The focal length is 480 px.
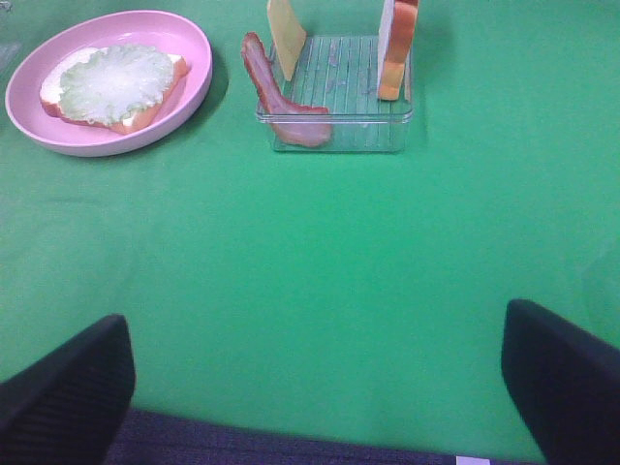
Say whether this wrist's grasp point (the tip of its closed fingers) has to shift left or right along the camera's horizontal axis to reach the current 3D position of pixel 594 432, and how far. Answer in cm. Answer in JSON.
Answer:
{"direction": "right", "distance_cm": 5.0}

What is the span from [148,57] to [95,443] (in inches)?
18.43

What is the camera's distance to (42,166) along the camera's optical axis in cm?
46.4

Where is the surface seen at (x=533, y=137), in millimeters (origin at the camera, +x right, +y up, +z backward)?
(194, 68, -425)

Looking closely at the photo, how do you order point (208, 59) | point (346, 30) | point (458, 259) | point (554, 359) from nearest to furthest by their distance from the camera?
point (554, 359) → point (458, 259) → point (208, 59) → point (346, 30)

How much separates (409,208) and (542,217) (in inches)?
3.94

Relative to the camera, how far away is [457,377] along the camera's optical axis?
0.32 metres

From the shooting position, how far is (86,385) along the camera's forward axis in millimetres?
97

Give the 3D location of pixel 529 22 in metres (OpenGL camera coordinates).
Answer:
(0.231, 0.203, -0.516)

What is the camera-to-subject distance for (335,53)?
20.39 inches

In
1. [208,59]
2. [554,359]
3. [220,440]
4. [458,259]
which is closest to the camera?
[554,359]

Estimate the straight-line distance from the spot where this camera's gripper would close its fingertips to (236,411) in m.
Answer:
0.22

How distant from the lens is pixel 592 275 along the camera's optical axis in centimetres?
34.5

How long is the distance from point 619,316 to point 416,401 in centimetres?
14.8

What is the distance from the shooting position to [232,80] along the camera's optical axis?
0.51m

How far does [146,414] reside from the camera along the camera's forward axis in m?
0.32

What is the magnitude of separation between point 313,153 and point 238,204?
3.29 inches

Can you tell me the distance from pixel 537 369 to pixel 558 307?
0.857 ft

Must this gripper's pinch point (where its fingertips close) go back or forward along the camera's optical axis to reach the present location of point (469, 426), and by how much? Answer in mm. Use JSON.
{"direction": "forward", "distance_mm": 177}

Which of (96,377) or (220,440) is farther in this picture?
(220,440)

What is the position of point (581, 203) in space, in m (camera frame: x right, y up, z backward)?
(0.211, 0.009, -0.381)

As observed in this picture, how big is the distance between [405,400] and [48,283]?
28.6 cm

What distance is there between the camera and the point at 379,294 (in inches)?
13.94

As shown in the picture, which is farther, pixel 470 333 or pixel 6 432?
pixel 470 333

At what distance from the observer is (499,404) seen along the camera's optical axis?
0.994 feet

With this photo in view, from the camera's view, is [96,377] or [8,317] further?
[8,317]

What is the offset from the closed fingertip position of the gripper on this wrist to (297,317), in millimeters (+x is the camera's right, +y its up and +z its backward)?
(-9, -42, -229)
